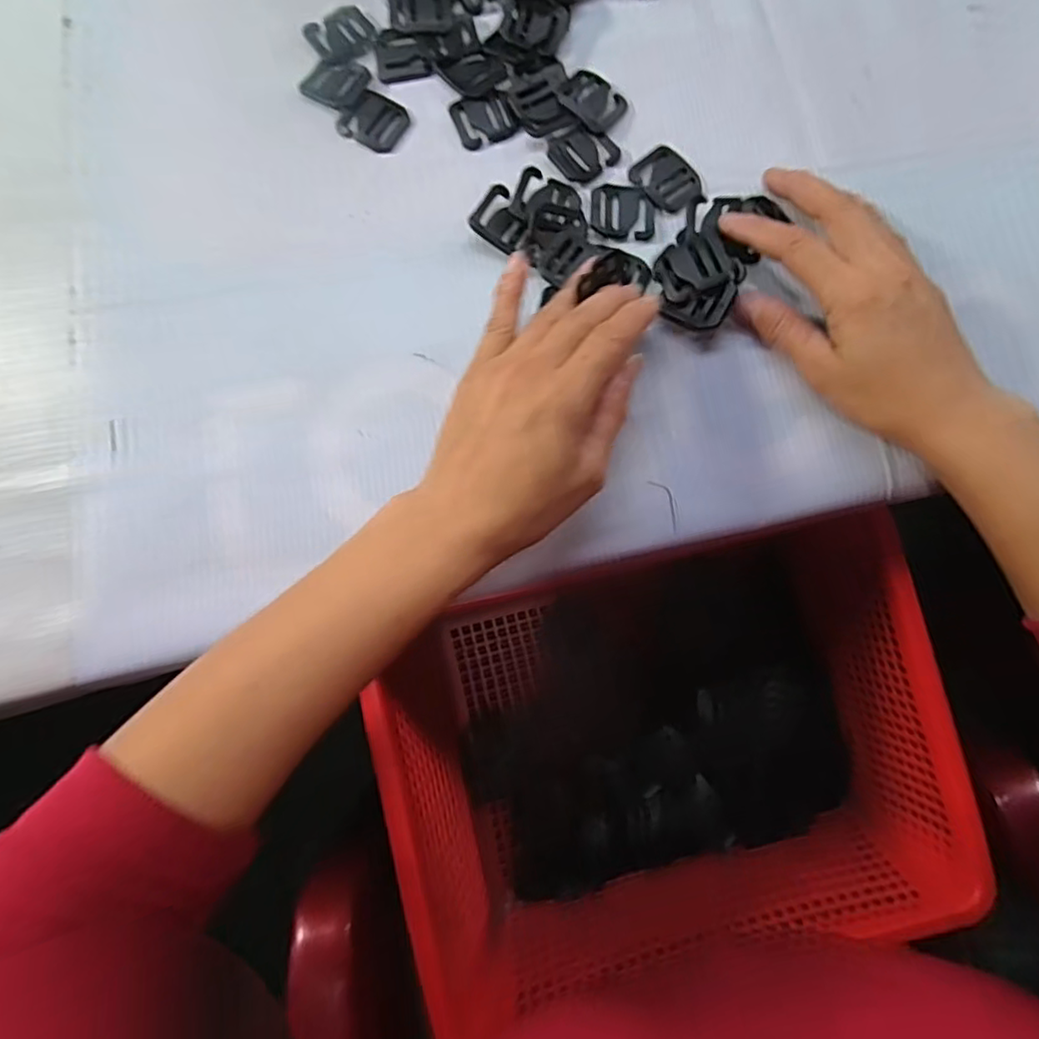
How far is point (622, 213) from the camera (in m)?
0.347
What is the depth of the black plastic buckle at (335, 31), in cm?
37.2
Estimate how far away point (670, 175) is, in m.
0.351
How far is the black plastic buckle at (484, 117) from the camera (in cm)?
36.1
